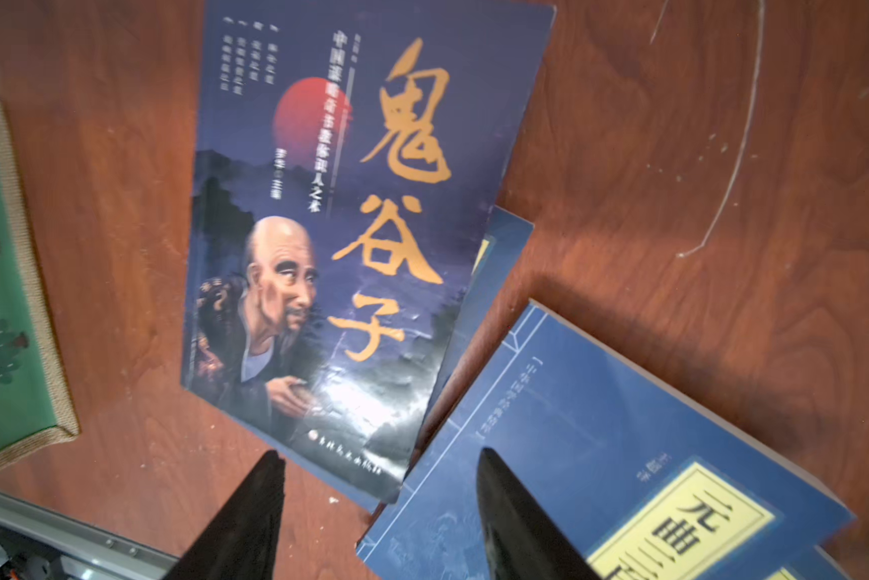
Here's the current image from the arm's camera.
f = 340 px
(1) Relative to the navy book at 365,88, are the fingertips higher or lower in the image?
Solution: lower
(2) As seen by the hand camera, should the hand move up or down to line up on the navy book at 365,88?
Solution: up
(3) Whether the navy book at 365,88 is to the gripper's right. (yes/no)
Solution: no
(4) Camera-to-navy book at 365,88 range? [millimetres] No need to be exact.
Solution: 135 mm
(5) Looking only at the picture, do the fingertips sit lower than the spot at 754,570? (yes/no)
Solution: no
